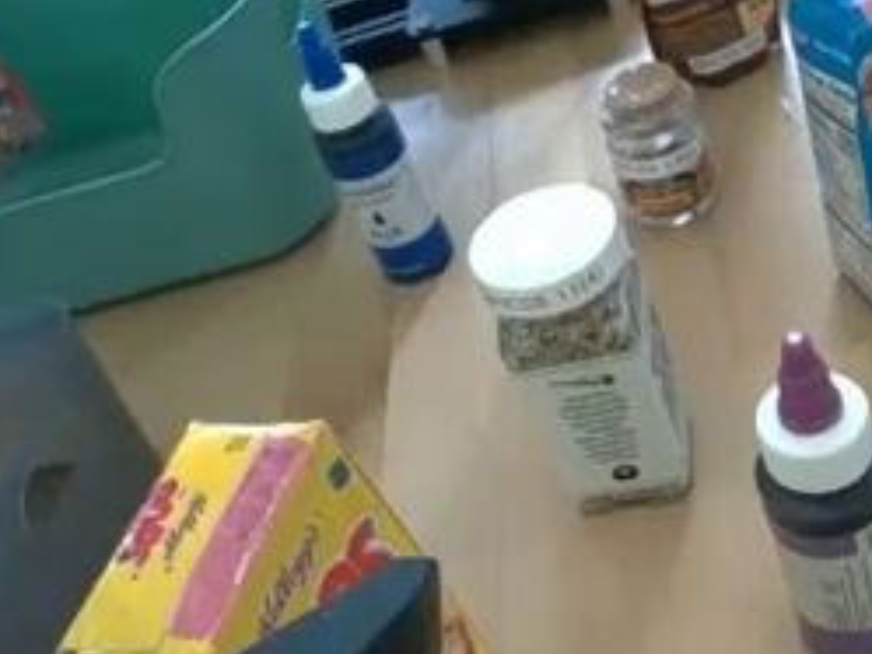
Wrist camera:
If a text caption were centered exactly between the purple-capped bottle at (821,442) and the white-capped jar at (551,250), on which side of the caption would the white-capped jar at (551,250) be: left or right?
Left.

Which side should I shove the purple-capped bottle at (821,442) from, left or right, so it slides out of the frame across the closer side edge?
Left.

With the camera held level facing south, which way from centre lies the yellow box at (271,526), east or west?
East.

